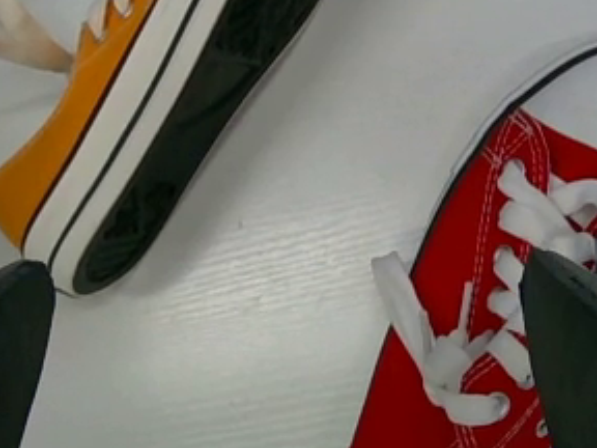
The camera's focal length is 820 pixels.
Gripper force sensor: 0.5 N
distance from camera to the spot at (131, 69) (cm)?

31.3 cm.

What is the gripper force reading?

0.5 N

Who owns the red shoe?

Can't tell from the photo.

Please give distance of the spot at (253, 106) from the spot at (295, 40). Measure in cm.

3.6 cm.

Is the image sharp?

No, the image looks somewhat soft and low in resolution.

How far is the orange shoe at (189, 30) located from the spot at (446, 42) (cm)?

11.7 cm.

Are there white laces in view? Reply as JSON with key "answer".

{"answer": "yes"}

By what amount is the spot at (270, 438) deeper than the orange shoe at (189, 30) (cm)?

6.0 cm.

